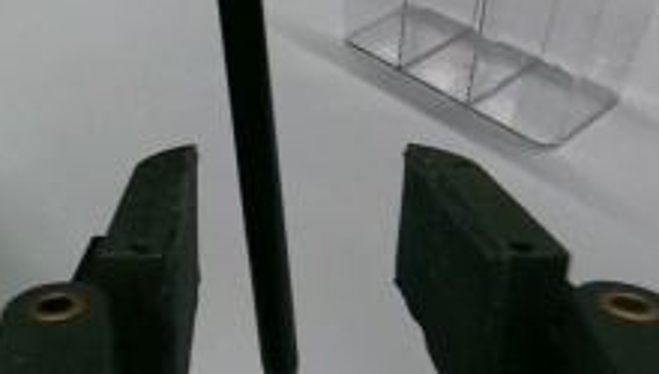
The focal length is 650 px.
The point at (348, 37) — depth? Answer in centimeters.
34.8
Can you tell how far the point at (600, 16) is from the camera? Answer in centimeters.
24.8
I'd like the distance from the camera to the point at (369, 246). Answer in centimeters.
25.0
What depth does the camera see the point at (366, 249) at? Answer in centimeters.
24.9
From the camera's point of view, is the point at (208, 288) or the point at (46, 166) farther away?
point at (46, 166)
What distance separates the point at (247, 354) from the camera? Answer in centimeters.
21.6
